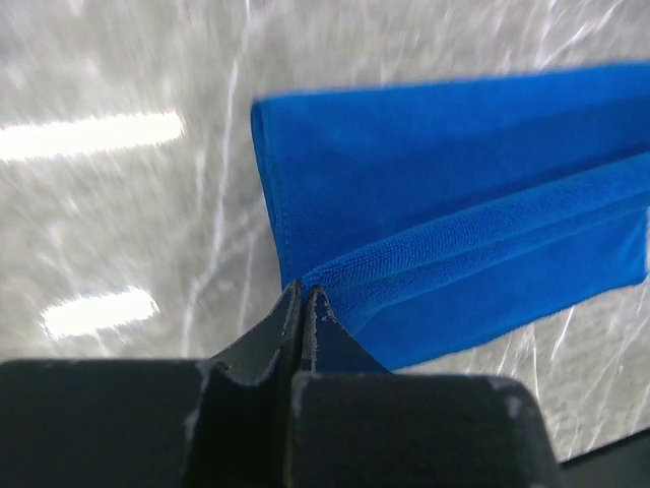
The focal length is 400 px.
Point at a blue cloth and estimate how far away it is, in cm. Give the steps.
Location: (454, 212)
Endpoints: (449, 82), (473, 344)
Span in the image = √((473 - 449)² + (344 - 82)²) = 263 px
Physical span ≈ 18.1 cm
Distance = focal length × physical span / span in the image = 400 × 18.1 / 263 = 27.5 cm
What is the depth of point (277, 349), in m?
0.086
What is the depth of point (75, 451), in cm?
2.9
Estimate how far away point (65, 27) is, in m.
0.185
